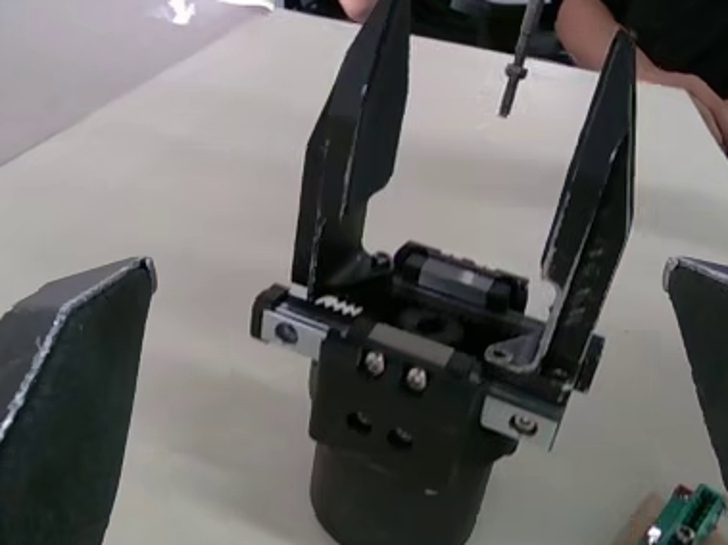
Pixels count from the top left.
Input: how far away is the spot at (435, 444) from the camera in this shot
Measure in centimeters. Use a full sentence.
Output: The spot at (435, 444) sits 16.6 cm from the camera.
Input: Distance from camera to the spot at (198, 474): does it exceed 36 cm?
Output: no
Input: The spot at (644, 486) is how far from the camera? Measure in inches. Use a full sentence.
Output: The spot at (644, 486) has a depth from the camera of 9.3 in.
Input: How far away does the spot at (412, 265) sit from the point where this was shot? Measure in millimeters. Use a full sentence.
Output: The spot at (412, 265) appears at a camera distance of 202 mm.
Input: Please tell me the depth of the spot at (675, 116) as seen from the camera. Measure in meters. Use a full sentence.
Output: Seen from the camera, the spot at (675, 116) lies at a depth of 0.622 m.
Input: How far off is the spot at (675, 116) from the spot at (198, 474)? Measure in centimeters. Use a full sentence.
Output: The vector from the spot at (198, 474) to the spot at (675, 116) has a length of 54.2 cm.
